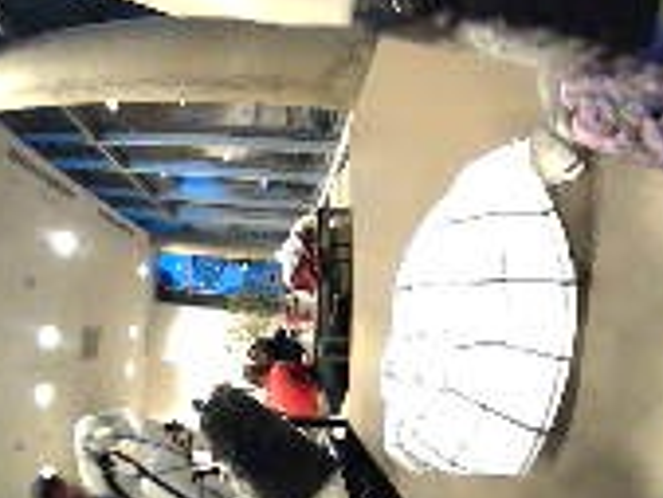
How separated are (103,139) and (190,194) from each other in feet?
6.92

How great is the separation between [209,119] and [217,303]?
4.75m

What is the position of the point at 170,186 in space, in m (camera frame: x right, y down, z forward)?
(-2.884, -1.067, 4.769)

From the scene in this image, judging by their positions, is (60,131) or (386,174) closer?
(386,174)

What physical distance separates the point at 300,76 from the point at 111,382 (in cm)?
617.3

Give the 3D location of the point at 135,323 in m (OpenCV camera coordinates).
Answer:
(-4.159, 1.792, 5.620)

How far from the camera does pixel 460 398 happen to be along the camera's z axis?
265 mm

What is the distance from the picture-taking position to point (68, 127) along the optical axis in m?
2.72

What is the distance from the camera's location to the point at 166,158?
3661 mm

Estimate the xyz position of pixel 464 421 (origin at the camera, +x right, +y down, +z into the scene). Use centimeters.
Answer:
(12.4, 16.0, 24.7)

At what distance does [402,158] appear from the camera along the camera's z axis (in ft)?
1.85

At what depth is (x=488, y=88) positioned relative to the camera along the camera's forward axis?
0.29 metres

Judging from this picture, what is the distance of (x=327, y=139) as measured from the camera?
3.43 metres

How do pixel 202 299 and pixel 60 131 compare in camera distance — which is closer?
pixel 60 131

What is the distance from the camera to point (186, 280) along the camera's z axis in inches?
258.48

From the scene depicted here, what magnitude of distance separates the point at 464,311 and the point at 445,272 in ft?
0.14

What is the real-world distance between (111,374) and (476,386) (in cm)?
650.7

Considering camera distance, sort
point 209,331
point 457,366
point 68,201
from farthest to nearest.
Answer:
point 209,331 > point 68,201 > point 457,366

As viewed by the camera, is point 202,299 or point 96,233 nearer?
point 96,233

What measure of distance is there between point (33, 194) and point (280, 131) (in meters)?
3.67

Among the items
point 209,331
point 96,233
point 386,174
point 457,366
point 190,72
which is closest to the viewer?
point 457,366

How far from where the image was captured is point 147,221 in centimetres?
583.5

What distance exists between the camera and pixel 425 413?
0.29 meters
